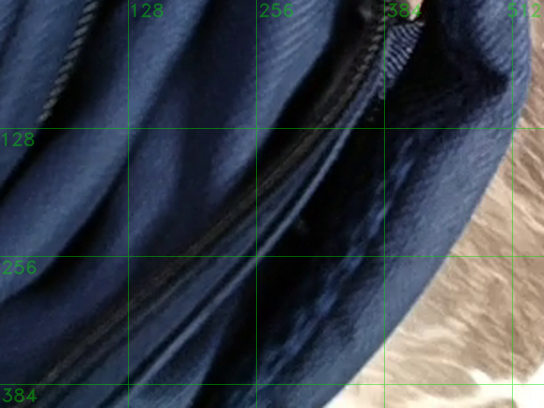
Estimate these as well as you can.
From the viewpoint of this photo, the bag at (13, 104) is 78 millimetres away.
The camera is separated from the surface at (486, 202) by 151 millimetres.
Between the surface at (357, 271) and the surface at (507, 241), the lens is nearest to the surface at (357, 271).
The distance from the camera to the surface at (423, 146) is 91 millimetres.
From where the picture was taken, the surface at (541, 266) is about 157 millimetres away.
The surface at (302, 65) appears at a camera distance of 88 millimetres.
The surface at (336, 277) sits 90 millimetres from the camera.
